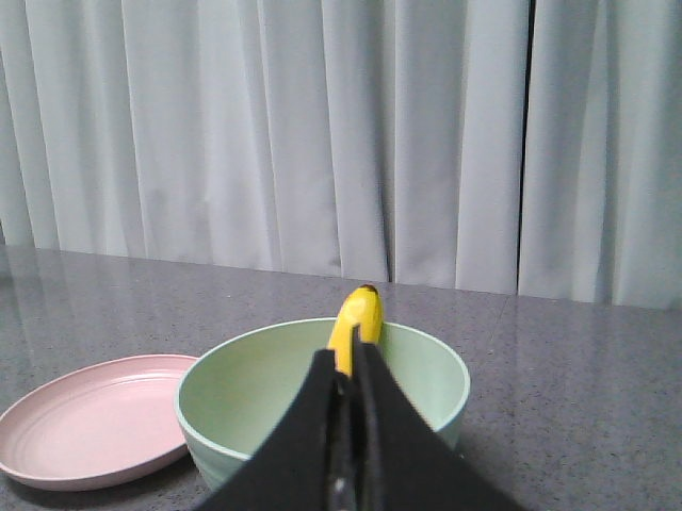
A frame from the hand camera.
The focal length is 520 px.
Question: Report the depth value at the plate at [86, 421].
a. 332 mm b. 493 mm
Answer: b. 493 mm

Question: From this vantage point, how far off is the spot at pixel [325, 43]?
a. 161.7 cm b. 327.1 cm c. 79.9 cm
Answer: c. 79.9 cm

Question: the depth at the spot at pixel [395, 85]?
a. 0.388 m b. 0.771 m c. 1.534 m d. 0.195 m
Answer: b. 0.771 m

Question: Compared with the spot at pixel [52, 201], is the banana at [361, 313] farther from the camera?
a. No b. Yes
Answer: a. No

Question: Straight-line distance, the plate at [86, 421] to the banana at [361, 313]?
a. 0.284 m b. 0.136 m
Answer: a. 0.284 m

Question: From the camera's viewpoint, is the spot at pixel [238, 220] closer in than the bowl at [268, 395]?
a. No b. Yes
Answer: a. No

